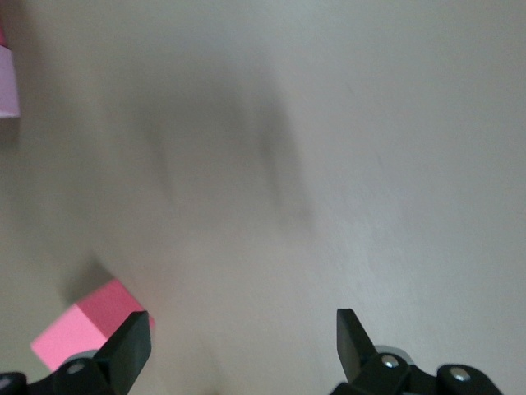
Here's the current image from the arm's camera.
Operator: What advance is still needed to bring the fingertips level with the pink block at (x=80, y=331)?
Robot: I'd say 0.089 metres.
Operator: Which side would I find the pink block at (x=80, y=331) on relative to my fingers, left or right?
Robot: Left!
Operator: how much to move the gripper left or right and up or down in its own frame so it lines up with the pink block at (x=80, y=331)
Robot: It's 0.139 metres to the left and 0.059 metres down in the gripper's frame.
